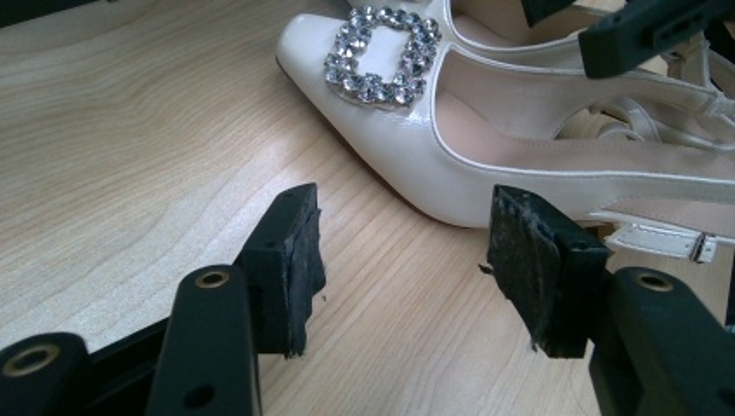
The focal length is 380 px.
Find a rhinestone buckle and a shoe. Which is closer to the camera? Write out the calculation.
Rhinestone buckle: at (363, 89), depth ~ 14.7 cm
Shoe: at (470, 108), depth ~ 19.3 cm
Depths: 14.7 < 19.3
Answer: rhinestone buckle
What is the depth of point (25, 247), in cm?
11.7
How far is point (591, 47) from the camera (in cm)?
14.1
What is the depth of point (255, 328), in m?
0.077
